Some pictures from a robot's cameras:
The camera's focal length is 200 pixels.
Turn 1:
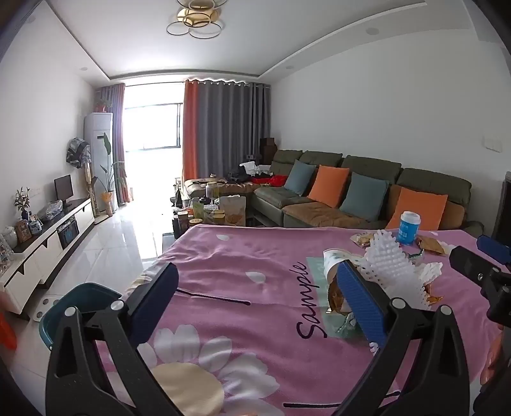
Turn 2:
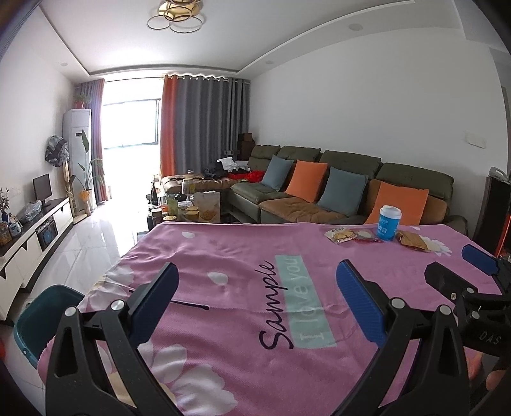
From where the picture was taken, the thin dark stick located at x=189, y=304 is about 21 cm away.
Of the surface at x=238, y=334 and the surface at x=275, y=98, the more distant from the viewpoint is the surface at x=275, y=98.
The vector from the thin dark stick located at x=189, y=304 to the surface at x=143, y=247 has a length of 18 cm.
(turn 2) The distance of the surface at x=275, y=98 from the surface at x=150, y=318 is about 345 cm.
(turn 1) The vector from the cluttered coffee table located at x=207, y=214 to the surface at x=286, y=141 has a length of 268 cm.
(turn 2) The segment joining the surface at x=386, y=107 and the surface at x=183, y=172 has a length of 336 cm.
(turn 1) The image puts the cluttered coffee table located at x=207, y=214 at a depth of 121 cm.
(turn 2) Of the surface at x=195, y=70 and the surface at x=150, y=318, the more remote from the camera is the surface at x=195, y=70.
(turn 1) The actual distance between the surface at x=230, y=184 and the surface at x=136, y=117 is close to 254 cm.
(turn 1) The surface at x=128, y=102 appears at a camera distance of 280 cm.
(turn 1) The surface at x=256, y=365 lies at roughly 15 cm from the camera.
